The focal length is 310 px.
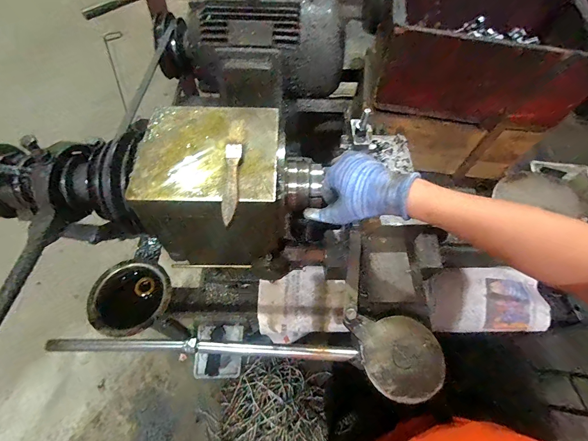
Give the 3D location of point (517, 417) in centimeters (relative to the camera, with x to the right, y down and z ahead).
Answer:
(36.9, 32.5, 52.0)

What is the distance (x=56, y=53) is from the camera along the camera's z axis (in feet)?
5.10

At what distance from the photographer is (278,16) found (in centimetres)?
56.7

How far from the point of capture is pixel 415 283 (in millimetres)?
465

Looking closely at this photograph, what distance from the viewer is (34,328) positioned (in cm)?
132.3

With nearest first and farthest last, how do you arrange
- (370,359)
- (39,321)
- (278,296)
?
(370,359) → (278,296) → (39,321)

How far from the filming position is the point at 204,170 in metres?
0.38

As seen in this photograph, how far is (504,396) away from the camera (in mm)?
535

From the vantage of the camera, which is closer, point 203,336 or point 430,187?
point 430,187

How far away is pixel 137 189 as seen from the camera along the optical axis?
0.36 meters

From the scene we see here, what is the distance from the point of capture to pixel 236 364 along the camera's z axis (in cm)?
60.0

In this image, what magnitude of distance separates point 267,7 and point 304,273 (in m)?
0.51

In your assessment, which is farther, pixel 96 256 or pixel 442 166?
pixel 96 256

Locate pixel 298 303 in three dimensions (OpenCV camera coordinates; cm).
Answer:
(0.9, 15.5, 58.7)

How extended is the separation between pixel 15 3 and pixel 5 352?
4.892ft

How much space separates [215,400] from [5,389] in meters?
0.79

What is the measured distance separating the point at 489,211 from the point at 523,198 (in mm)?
327

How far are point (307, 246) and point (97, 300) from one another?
14.58 inches

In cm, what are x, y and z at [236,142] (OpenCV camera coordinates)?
(-7.2, -9.7, 38.3)

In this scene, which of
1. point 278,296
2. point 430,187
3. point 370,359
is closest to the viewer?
point 430,187

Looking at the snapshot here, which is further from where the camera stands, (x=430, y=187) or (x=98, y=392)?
(x=98, y=392)

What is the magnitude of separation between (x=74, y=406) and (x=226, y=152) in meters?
1.28

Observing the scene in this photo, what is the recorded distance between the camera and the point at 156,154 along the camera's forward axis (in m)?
0.38
